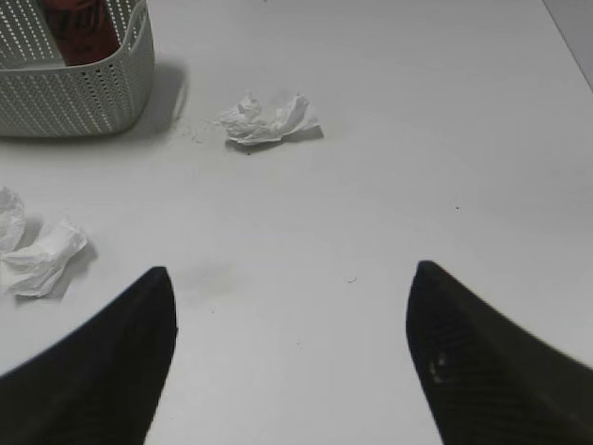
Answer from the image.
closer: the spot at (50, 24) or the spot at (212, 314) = The spot at (212, 314)
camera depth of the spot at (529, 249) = 37.1 cm
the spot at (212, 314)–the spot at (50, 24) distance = 30.0 cm
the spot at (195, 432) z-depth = 30.2 cm
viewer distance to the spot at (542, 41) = 53.2 cm
